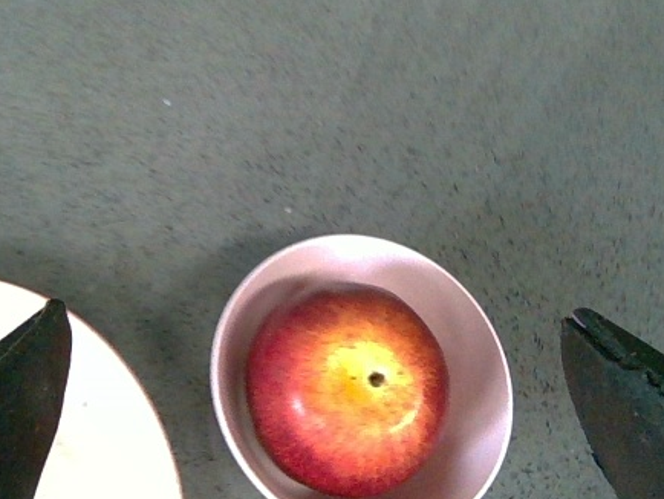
Would the plate near (x=103, y=481) have to move leftward in the picture to reach its centre?
=> no
For someone looking through this camera's viewfinder, is the bowl near (x=473, y=455) on their left or right?
=> right
